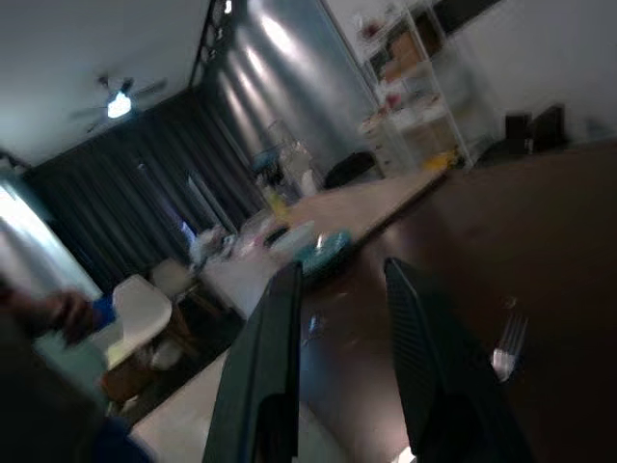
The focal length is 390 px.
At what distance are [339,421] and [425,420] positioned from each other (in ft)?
1.360

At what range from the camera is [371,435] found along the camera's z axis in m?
0.401

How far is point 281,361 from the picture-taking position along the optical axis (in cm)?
7.4

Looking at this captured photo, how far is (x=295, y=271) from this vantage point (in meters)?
0.103

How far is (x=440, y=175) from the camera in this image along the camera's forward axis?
98.7 centimetres

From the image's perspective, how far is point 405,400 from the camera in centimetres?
8.6

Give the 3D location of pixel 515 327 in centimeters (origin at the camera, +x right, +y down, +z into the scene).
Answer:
(21.1, 10.3, 40.5)

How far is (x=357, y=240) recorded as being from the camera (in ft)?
3.032

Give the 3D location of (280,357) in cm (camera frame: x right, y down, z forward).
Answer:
(-0.6, 2.5, 7.5)

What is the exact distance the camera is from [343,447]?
1.340ft

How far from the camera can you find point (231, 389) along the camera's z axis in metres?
0.071

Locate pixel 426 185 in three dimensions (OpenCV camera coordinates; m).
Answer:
(0.285, -0.104, 0.972)

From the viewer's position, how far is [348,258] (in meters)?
0.906
